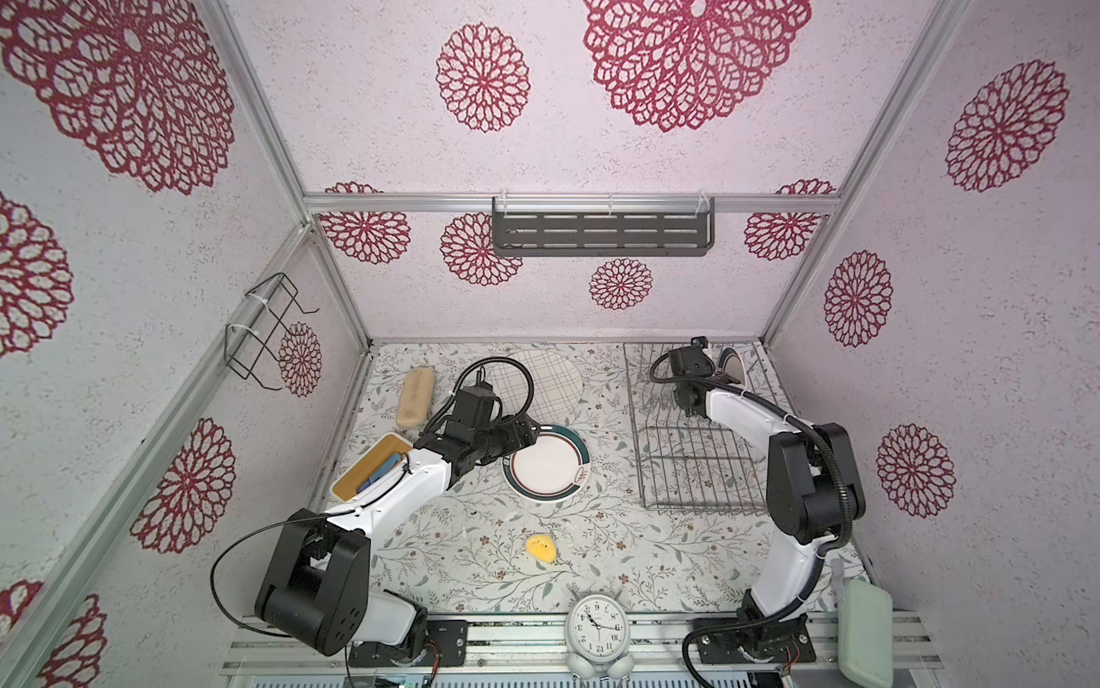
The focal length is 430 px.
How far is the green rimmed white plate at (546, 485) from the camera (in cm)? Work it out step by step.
Edges: (510, 485), (581, 485)
Real size ≈ 15.5 cm
Apparent size = 581 - 510 = 71 px
Distance = focal length · real size / apparent size = 430 · 15.5 / 71 = 93.9 cm
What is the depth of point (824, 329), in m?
1.041
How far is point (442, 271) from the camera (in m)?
1.097
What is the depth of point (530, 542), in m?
0.853
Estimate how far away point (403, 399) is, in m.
1.077
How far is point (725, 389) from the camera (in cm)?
68.4
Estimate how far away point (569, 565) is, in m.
0.846
